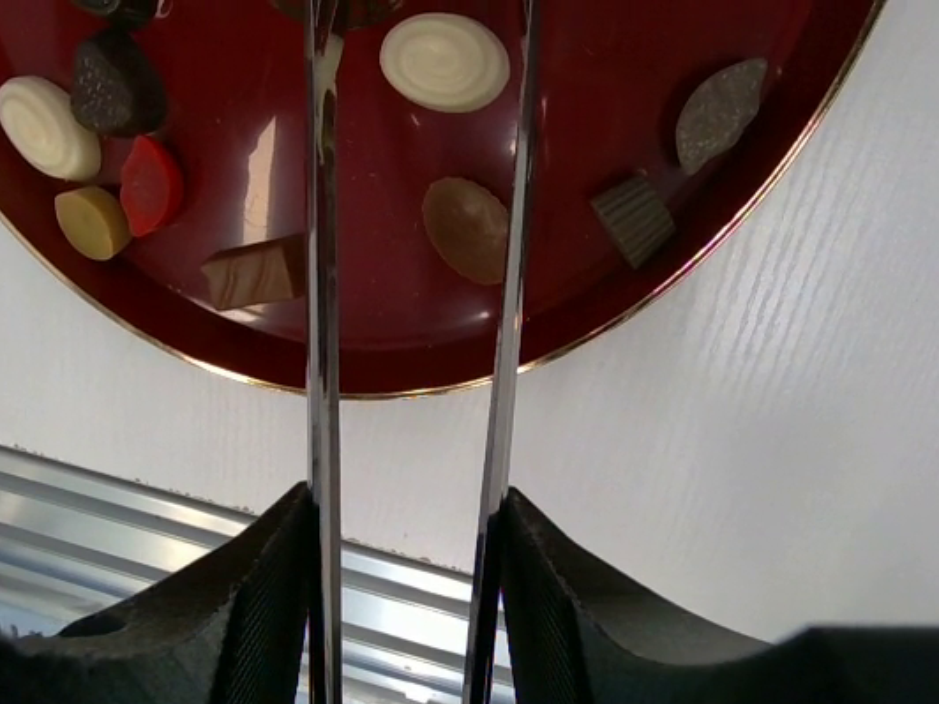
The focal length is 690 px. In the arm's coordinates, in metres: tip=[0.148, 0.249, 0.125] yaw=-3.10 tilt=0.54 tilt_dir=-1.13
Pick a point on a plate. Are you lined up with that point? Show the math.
Plate: at (625, 62)
Where the gripper would land: (471, 380)
Error right in the picture ~ 0.040 m
Error up in the picture ~ 0.096 m
Picture right, in the arm's axes = (cos(yaw), sin(yaw)) = (cos(-3.10), sin(-3.10)) = (-0.999, -0.042)
Picture up, in the arm's axes = (-sin(yaw), cos(yaw)) = (0.042, -0.999)
Move = error right * picture right + error up * picture up = 0.040 * (-0.999, -0.042) + 0.096 * (0.042, -0.999) = (-0.036, -0.098) m
Goal = tip + move = (0.148, 0.249) + (-0.036, -0.098) = (0.112, 0.151) m
Distance to move = sqrt((-0.036)**2 + (-0.098)**2) = 0.104 m
Lined up (within 0.02 m)? 0.104 >= 0.02, so no
